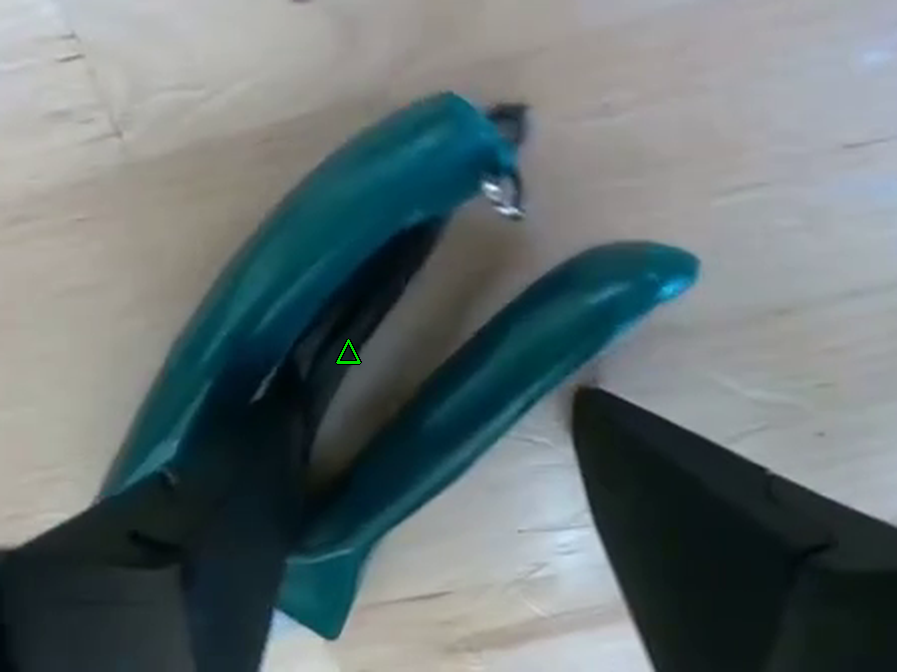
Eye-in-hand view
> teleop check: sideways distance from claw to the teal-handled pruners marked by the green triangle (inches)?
0.6 inches to the left
